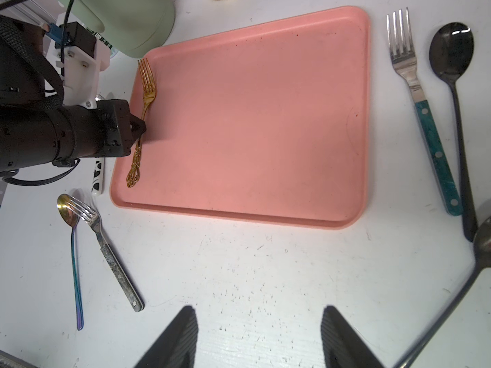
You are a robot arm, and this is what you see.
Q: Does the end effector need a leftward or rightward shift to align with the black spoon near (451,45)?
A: right
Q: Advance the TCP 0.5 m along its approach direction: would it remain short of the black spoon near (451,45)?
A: no
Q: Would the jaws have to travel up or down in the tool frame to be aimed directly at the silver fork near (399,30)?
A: up
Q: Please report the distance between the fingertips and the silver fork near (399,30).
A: about 0.341 m
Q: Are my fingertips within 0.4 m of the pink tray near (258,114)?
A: yes
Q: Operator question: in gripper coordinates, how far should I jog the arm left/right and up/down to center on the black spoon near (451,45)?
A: 0.201 m to the right, then 0.105 m up
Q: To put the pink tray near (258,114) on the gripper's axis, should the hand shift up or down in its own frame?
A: up
